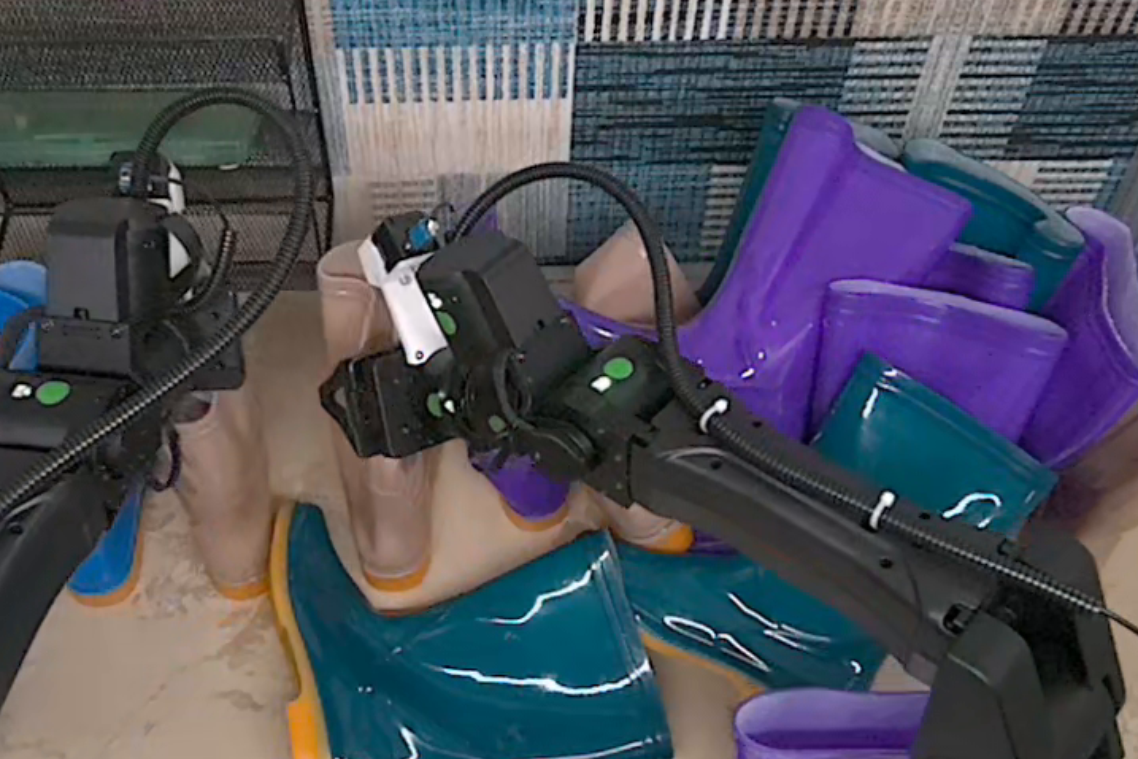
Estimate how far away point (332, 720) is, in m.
0.856
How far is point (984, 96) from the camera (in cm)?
112.6
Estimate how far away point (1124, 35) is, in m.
1.069
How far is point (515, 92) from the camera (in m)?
1.113
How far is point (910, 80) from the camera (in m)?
1.111
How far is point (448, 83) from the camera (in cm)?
110.6
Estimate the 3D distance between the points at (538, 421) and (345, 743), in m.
0.346
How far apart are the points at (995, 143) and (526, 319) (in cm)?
72.9
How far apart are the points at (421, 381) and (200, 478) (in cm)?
18.6
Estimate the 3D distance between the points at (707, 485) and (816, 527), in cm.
5.6
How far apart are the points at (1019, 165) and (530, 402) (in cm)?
75.7
